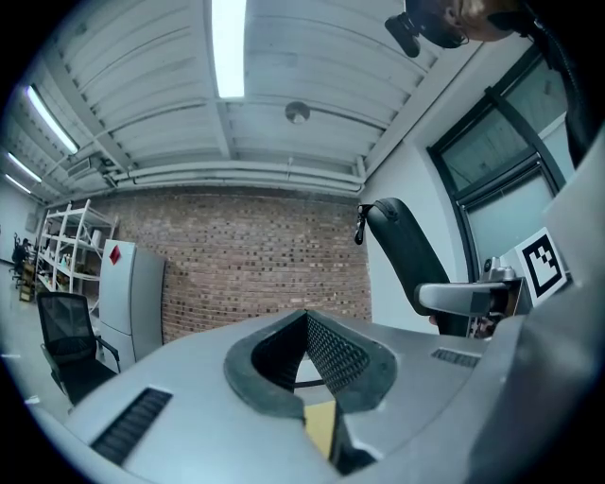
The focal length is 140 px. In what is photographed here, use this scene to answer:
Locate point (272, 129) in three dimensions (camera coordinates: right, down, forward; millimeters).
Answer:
(-360, -1234, 1352)

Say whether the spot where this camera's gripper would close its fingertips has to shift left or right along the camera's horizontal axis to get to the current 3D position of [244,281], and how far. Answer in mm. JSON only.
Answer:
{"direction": "left", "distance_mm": 679}

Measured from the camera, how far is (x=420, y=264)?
0.157 m

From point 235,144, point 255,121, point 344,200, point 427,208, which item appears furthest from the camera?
point 344,200

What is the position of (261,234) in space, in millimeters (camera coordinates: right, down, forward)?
(-520, -57, 1669)

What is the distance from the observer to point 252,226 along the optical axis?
167.3 centimetres

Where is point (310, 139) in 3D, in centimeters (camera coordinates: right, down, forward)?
(6.8, -120.0, 150.1)

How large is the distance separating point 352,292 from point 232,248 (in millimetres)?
1560

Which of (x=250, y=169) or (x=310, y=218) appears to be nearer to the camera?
(x=250, y=169)

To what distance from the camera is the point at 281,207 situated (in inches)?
71.65

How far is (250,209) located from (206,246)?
2.311 feet

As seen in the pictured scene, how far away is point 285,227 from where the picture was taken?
1.758 metres

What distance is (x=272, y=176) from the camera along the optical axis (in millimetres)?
1587

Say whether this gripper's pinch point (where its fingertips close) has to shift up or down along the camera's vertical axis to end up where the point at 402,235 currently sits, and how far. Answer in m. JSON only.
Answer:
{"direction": "up", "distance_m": 0.058}

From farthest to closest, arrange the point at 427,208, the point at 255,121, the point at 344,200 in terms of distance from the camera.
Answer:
the point at 344,200, the point at 255,121, the point at 427,208

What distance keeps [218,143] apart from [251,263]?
1395 mm

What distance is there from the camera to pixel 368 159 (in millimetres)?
1681

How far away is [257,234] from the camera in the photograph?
65.34 inches

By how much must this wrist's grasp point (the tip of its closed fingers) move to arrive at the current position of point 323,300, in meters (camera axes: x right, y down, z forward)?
(0.216, 0.664, 1.496)

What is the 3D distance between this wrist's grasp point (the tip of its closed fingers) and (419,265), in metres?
0.152

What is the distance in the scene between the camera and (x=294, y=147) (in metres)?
1.617

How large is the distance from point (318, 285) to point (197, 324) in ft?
4.849

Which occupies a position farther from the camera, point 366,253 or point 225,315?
point 366,253

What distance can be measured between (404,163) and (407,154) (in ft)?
0.327

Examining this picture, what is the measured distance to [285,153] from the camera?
1.701 m

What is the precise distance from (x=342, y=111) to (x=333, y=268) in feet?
5.843

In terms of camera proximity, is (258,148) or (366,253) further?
(366,253)
